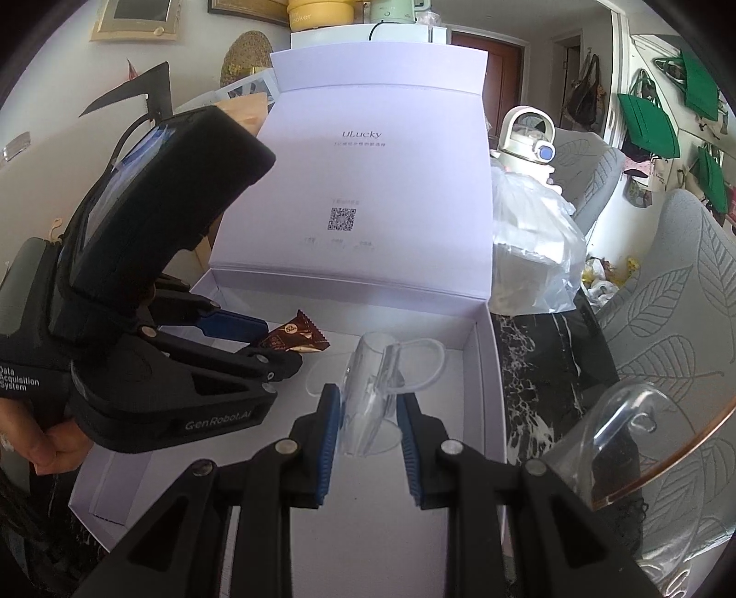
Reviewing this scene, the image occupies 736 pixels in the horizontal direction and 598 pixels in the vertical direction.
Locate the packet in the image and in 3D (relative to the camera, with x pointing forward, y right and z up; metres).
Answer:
[298, 337], at (0.195, -0.047, -0.013)

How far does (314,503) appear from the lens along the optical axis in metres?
0.06

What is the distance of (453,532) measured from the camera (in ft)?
0.16

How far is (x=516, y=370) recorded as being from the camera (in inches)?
8.29

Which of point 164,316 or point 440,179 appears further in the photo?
point 440,179

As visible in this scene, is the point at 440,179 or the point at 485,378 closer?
the point at 485,378

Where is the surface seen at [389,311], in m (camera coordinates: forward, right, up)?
(0.208, 0.017, 0.005)

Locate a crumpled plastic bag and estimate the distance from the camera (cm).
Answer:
(534, 244), 18.2 cm

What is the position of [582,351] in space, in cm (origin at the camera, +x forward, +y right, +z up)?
(22.1, 21.6, -3.3)

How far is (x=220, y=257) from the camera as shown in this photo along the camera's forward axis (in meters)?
0.21

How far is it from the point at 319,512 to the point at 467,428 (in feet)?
0.35

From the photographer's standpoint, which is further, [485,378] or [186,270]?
[186,270]

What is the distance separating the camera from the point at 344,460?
16.0cm

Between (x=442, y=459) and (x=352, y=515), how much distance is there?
103mm

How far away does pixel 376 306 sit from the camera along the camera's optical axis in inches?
8.15

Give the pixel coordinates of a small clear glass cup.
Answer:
[372,392]

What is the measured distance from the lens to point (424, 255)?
0.19m

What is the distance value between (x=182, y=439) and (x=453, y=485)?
0.09 m

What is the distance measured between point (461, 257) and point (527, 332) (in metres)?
0.12

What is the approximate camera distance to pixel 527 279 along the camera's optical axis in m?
0.20

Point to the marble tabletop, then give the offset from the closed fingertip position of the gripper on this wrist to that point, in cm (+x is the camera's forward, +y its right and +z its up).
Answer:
[539, 368], offset (8.1, 15.0, -0.7)

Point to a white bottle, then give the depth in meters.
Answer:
(530, 137), 0.287 meters
